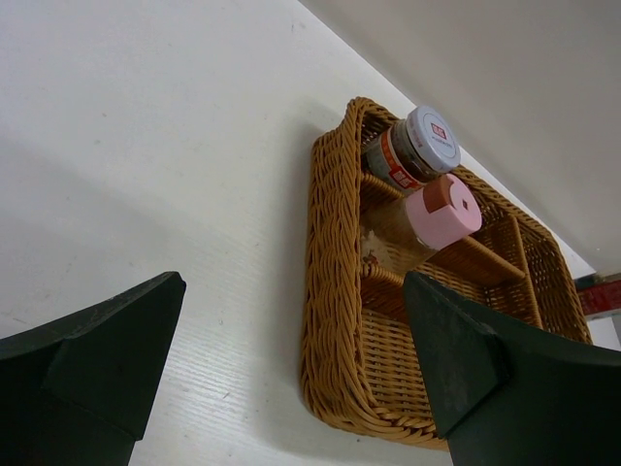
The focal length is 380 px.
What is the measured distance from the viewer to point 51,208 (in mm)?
215

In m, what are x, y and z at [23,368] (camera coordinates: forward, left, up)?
(0.066, 0.049, -0.023)

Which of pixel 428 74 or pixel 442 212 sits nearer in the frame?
pixel 442 212

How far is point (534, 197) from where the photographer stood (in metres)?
0.720

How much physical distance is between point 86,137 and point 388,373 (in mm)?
282

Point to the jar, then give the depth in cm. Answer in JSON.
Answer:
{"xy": [419, 146], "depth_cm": 30.8}

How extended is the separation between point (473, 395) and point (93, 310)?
0.327 ft

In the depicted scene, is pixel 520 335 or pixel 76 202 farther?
pixel 76 202

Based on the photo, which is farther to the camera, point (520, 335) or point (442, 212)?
point (442, 212)

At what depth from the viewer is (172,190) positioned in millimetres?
267

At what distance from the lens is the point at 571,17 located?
1.571 ft

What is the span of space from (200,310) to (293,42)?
348 mm

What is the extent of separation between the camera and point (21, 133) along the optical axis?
0.222m

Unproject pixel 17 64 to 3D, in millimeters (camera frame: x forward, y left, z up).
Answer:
(238, 181, 110)

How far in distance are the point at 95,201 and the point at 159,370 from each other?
14.8 cm

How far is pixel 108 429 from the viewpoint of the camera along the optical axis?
0.307 ft

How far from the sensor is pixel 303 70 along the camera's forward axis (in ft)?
1.416

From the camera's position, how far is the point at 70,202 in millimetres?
222

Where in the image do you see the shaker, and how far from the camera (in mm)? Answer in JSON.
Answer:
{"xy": [436, 215], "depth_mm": 261}
